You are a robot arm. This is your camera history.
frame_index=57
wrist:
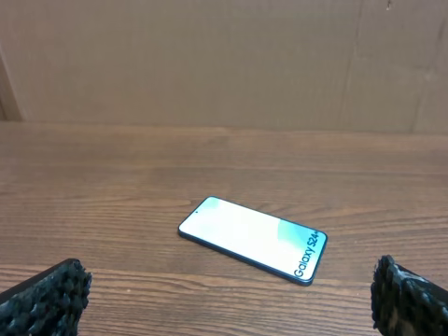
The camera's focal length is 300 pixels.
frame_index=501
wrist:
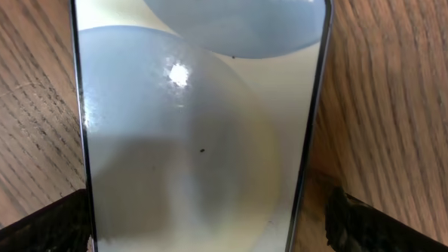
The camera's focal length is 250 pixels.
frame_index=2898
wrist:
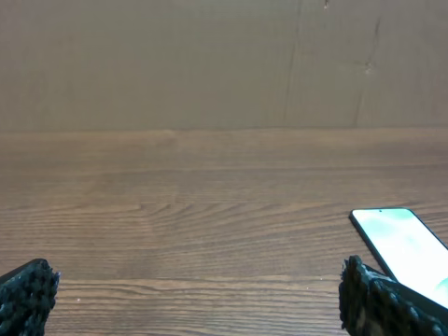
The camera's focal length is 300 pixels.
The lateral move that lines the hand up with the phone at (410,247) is 0.223 m to the right.
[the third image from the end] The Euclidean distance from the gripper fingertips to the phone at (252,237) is 0.248 m.
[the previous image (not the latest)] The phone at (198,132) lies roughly 0.030 m from the fingertips.
